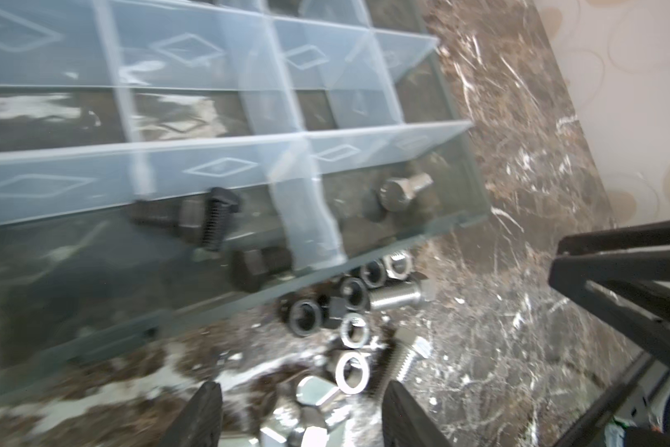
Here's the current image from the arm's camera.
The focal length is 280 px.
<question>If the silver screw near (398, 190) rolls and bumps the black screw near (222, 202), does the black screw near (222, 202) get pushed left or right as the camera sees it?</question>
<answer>left</answer>
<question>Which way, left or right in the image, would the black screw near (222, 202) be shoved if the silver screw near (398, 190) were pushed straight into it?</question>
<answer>left</answer>
